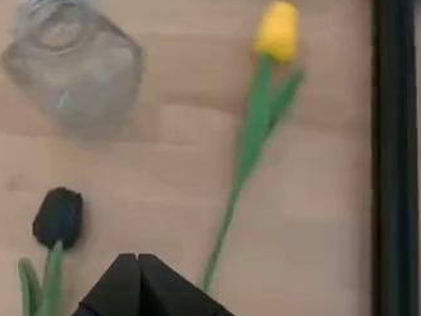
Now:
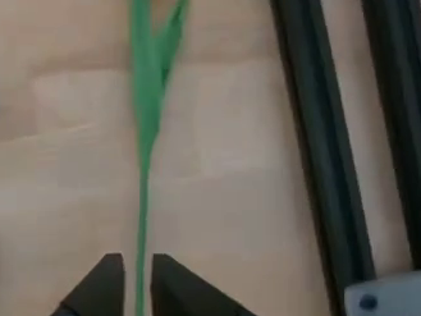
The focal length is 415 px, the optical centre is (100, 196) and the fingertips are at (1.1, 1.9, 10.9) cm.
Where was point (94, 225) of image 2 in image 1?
[181, 226]
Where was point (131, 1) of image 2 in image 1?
[257, 66]
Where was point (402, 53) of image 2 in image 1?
out of view
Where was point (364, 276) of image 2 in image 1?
out of view
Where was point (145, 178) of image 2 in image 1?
[233, 202]
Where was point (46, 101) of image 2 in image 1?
[169, 123]
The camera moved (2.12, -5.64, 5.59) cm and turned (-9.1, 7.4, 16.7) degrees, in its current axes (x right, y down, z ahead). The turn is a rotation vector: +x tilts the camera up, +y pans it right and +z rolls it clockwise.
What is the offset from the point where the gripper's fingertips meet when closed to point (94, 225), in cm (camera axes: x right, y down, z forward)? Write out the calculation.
Match in image 1: (181, 226)
Lens distortion: small
Corrected for the turn = (181, 226) rotated by (9.1, -7.4, -16.7) degrees = (123, 144)
Parallax in y = 144 - 225 = -81 px
Pixels from centre = 144 - 196 = -52 px
Depth = (focal length * move down - pixels from centre * move ahead) / parallax = (415 * (-5.64) - (-52) * 5.59) / (-81) = (-2340.6 - (-290.68)) / (-81) = -2049.92 / (-81) = 25.3 cm
Right of the camera = (x - centre x) * depth / focal length = (94 - 100) * 25.3 / 415 = -0.4 cm
Down from the camera = (y - centre y) * depth / focal length = (225 - 196) * 25.3 / 415 = 1.8 cm
From the fingertips = (right, down, depth) - fingertips = (-0.4, 1.8, 25.3) - (1.1, 1.9, 10.9) = (-1.5, -0.1, 14.4) cm
Between the fingers? no
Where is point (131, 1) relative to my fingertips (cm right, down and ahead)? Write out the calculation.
Match in image 1: (257, 66)
Lens distortion: small
Corrected for the turn = (257, 66) rotated by (9.1, -7.4, -16.7) degrees = (153, -39)
Parallax in y = -39 - 1 = -40 px
Pixels from centre = -39 - 196 = -235 px
Depth = (focal length * move down - pixels from centre * move ahead) / parallax = (415 * (-5.64) - (-235) * 5.59) / (-40) = (-2340.6 - (-1313.65)) / (-40) = -1026.95 / (-40) = 25.7 cm
Right of the camera = (x - centre x) * depth / focal length = (131 - 100) * 25.7 / 415 = 1.9 cm
Down from the camera = (y - centre y) * depth / focal length = (1 - 196) * 25.7 / 415 = -12.1 cm
From the fingertips = (right, down, depth) - fingertips = (1.9, -12.1, 25.7) - (1.1, 1.9, 10.9) = (0.8, -14.0, 14.8) cm
Between the fingers? no
